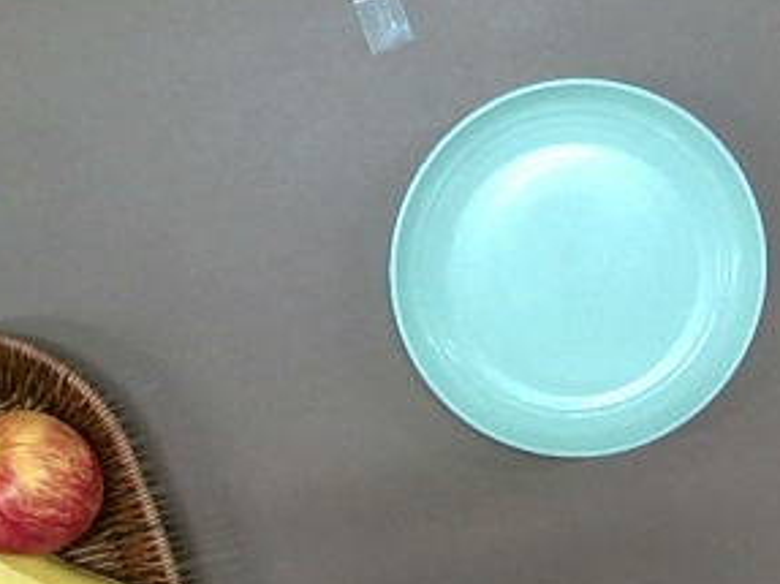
Comparing the red apple and the pale green plate at 580,234, the physically smaller object is the red apple.
Sliding the pale green plate at 580,234 over to the small pale scrap would move it in the image in this vertical direction: up.
direction to move the small pale scrap to reach the red apple, left or right: left
